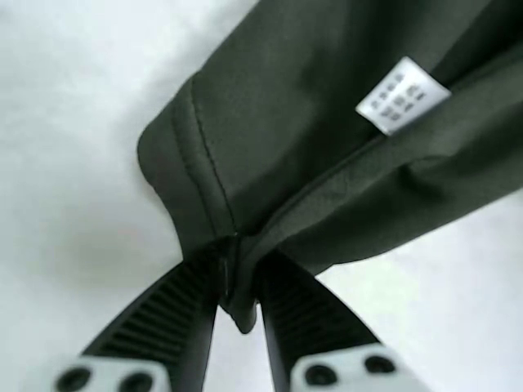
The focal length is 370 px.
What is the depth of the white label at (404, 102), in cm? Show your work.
Real size ≈ 1.5 cm
Edges: (381, 80), (419, 117)
Size in the image = √((419 − 381)² + (117 − 80)²) = 53 px
Distance = focal length × real size ÷ size in the image = 370 × 1.5 ÷ 53 = 10.5 cm
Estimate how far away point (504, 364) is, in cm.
14.7
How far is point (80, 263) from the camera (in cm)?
12.9
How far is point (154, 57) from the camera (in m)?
0.103
